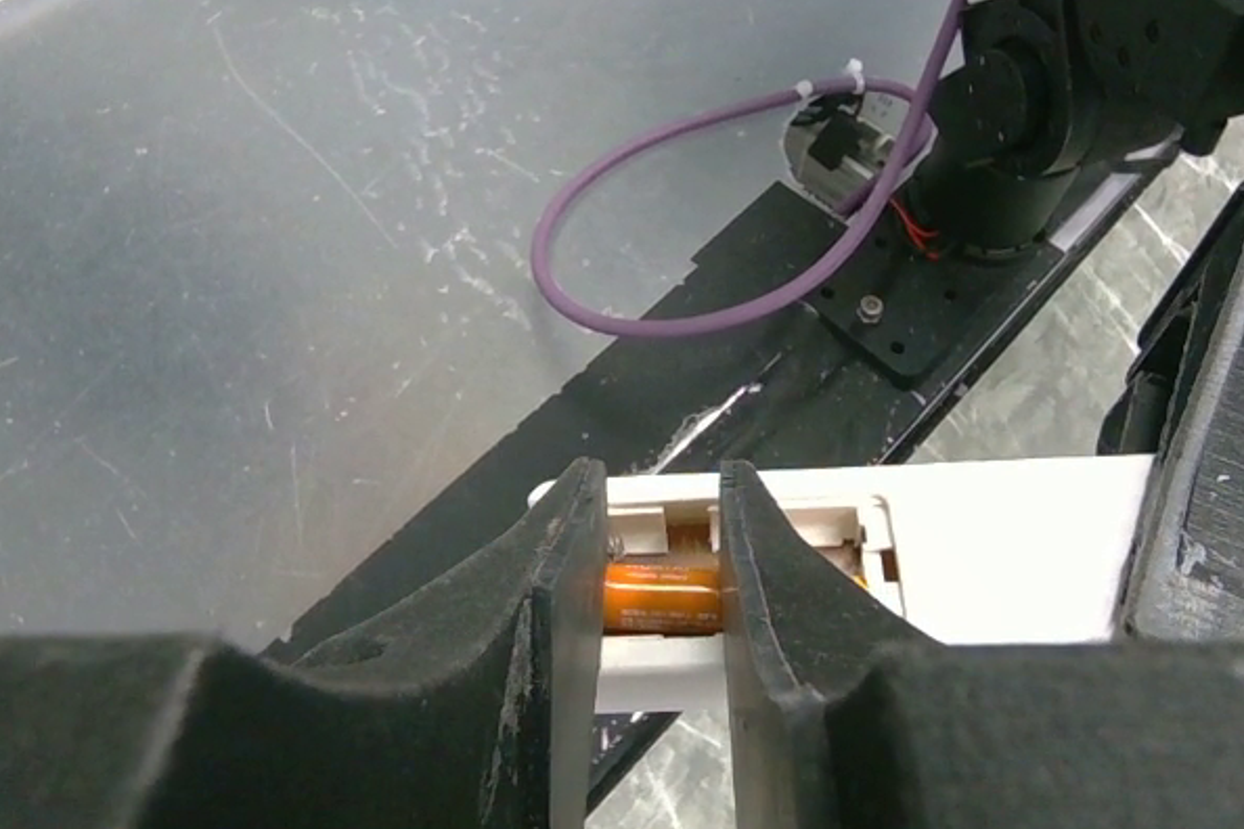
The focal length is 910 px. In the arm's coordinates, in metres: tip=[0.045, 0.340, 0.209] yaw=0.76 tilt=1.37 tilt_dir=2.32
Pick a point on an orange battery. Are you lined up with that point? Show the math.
Orange battery: pixel (664, 595)
Spot straight below the gripper: (663, 492)
Offset right in the picture ≈ 0.000 m
Offset up in the picture ≈ -0.018 m
Picture right, in the arm's axes = (cos(yaw), sin(yaw)) = (cos(0.76), sin(0.76)) = (0.725, 0.689)
Picture up, in the arm's axes = (-sin(yaw), cos(yaw)) = (-0.689, 0.725)
Move = offset right × picture right + offset up × picture up = 0.000 × (0.725, 0.689) + (-0.018) × (-0.689, 0.725) = (0.012, -0.013) m
New position = tip + move = (0.045, 0.340) + (0.012, -0.013) = (0.057, 0.327) m
Distance to move = √(0.012² + (-0.013)²) = 0.018 m
Lined up (within 0.02 m)? 0.018 < 0.02, so yes
